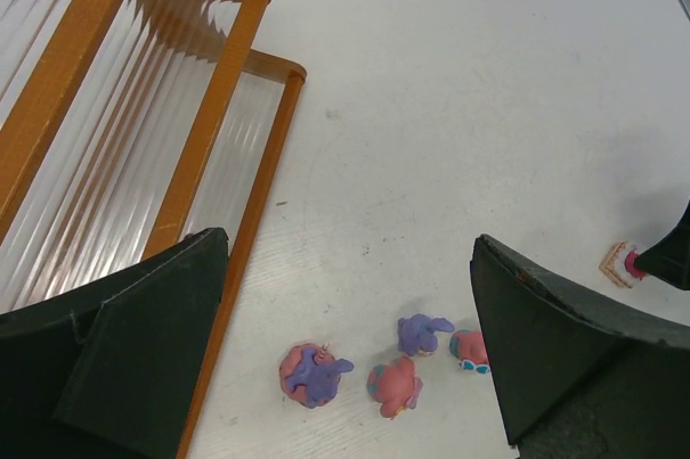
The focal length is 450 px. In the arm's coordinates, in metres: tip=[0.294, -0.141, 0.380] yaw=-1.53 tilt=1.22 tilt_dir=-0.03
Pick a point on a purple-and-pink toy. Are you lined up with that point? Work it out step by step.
Purple-and-pink toy: at (416, 330)
Going straight down, the gripper lands at: (296, 310)
Gap right in the picture: about 0.120 m
Gap up in the picture: about -0.020 m
Picture right, in the arm's axes = (cos(yaw), sin(yaw)) = (cos(-1.53), sin(-1.53)) = (0.041, -0.999)
Picture up, in the arm's axes = (-sin(yaw), cos(yaw)) = (0.999, 0.041)
Move = gap right * picture right + gap up * picture up = 0.120 * (0.041, -0.999) + (-0.020) * (0.999, 0.041) = (-0.015, -0.121) m
Target = tip + move = (0.294, -0.141) + (-0.015, -0.121) = (0.279, -0.262) m
Length of the move = sqrt((-0.015)^2 + (-0.121)^2) = 0.122 m
Lined up (within 0.02 m)? 0.122 >= 0.02, so no
